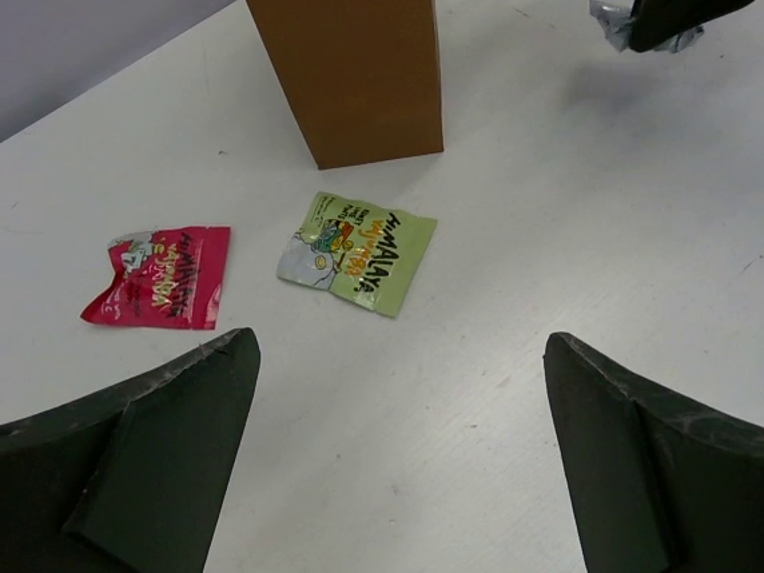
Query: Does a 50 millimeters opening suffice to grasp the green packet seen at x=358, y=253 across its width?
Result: no
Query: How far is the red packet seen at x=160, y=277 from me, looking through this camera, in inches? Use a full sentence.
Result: The range from the camera to the red packet seen at x=160, y=277 is 16.5 inches.
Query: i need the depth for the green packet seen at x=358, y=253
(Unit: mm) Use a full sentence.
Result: From the lens, the green packet seen at x=358, y=253 is about 410 millimeters away.
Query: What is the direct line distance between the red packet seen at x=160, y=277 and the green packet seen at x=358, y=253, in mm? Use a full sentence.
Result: In the real scene, the red packet seen at x=160, y=277 and the green packet seen at x=358, y=253 are separated by 161 millimeters, point to point.
